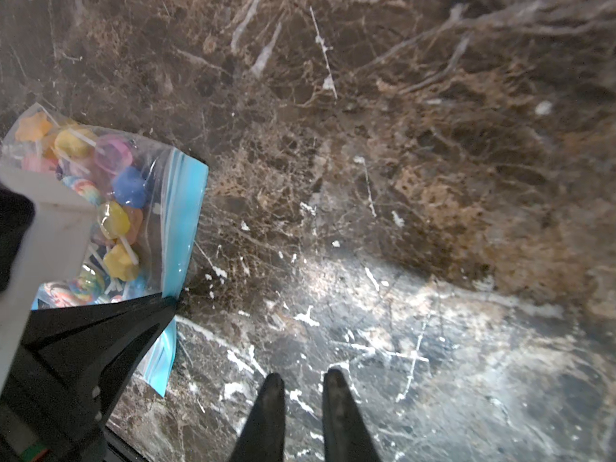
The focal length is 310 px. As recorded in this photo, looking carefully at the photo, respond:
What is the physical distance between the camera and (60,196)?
9.4 centimetres

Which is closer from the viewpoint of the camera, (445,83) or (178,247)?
(445,83)

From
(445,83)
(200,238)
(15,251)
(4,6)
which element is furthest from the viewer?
(4,6)

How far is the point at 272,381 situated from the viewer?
90mm

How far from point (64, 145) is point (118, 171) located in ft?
0.138

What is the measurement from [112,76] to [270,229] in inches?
5.31

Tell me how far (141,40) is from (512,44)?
6.93 inches

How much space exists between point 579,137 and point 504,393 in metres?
0.090

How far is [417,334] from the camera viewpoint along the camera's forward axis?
134 mm

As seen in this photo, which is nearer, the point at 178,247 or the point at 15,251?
the point at 15,251

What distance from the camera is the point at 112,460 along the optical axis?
1.005 feet

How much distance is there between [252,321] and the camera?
0.578ft

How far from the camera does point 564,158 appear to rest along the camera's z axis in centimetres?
9.7

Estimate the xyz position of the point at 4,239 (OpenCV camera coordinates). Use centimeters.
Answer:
(-8.1, 0.2, 8.2)

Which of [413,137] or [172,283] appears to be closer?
[413,137]

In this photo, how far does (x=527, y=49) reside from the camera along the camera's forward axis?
0.307ft

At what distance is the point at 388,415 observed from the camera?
0.150m

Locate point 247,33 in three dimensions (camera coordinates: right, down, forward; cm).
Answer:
(-2.7, -8.3, 13.4)

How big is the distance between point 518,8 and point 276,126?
9.4 centimetres

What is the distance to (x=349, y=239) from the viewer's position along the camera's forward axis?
0.136m

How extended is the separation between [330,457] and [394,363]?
0.074 metres

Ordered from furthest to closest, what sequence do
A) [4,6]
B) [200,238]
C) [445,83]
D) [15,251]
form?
1. [4,6]
2. [200,238]
3. [445,83]
4. [15,251]

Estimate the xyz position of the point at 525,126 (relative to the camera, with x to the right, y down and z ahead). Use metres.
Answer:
(0.070, -0.032, 0.099)
